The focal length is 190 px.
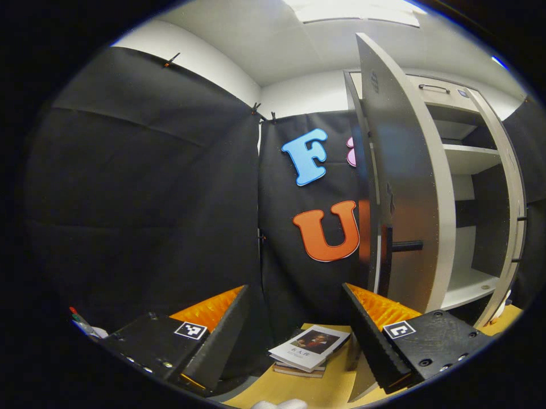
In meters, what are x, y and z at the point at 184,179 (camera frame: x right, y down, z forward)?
(-0.343, -0.107, 0.639)

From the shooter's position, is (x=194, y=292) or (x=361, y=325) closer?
(x=361, y=325)

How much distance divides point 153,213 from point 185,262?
0.241 metres

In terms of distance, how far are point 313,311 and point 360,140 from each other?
3.251 ft

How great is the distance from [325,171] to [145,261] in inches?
37.70

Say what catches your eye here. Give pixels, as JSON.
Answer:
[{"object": "stacked books", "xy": [307, 349]}, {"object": "grey cabinet", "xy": [470, 165]}]

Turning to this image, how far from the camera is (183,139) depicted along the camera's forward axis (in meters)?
0.620

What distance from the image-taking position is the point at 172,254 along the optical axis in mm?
576

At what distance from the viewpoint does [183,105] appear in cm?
58.1

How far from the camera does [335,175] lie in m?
0.923

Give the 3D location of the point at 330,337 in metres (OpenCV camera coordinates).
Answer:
(0.196, 0.580, 0.493)

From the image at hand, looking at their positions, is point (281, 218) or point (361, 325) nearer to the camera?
point (361, 325)

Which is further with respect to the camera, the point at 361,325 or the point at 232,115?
the point at 232,115

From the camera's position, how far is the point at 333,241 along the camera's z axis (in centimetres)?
87.4

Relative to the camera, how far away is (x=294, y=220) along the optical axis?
955mm

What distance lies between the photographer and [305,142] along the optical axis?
1003 mm

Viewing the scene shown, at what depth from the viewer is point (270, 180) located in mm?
1030

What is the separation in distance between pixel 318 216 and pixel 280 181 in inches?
12.08
